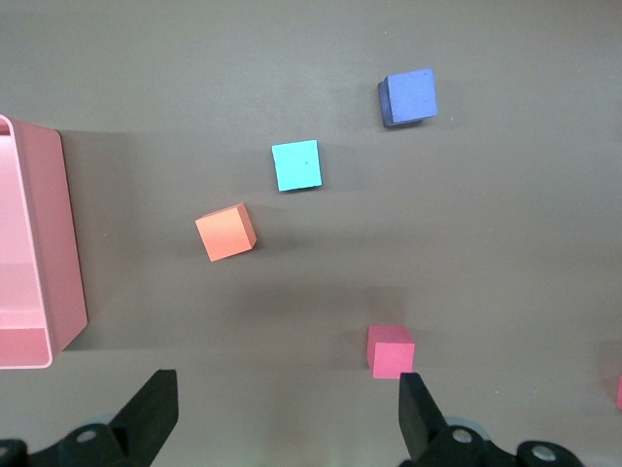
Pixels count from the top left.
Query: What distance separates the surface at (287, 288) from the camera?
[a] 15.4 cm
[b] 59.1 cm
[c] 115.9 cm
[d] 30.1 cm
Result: b
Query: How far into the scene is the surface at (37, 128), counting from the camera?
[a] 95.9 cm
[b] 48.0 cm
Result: b
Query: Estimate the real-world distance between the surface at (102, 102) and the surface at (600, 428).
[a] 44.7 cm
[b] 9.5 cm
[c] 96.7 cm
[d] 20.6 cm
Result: c
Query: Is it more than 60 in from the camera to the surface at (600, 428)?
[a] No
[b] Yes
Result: a
